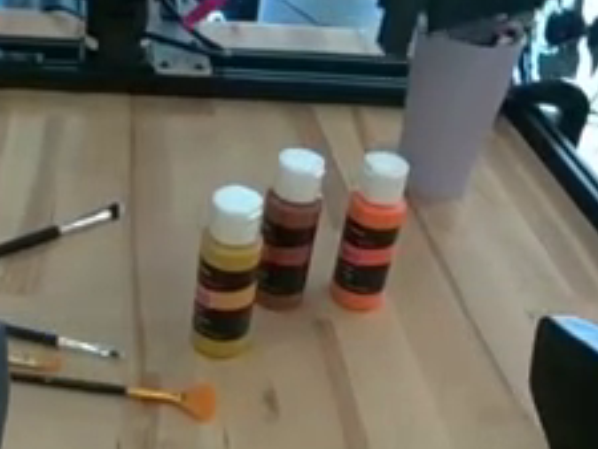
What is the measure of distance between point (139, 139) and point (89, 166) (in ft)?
0.199

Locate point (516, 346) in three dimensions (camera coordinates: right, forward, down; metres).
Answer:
(0.132, 0.547, 0.075)

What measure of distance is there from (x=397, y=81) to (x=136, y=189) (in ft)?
1.021

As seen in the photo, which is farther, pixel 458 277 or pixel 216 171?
pixel 216 171

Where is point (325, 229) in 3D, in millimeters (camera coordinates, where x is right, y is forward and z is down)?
(17, 625, 4)

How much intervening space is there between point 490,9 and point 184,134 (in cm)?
26.8

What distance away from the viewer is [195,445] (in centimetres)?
43.8

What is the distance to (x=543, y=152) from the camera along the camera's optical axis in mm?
767

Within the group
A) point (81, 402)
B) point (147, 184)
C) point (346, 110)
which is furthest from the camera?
point (346, 110)

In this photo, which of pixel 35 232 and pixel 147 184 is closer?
pixel 35 232

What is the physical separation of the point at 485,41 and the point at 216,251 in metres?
0.282

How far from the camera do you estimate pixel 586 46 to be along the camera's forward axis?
2686 mm

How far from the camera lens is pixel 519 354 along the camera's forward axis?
542 millimetres

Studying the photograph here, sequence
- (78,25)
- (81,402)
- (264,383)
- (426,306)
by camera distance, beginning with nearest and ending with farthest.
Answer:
(81,402) < (264,383) < (426,306) < (78,25)

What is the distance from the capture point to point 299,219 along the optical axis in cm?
50.4

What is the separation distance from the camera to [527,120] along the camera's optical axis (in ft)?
2.618

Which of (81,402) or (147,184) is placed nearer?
(81,402)

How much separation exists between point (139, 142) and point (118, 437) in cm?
31.0

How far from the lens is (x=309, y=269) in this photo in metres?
0.581

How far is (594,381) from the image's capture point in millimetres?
102

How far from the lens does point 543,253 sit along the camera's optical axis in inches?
25.27

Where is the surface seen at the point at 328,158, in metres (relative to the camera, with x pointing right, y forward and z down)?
(0.022, 0.713, -0.055)

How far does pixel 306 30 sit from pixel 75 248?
45.4 cm
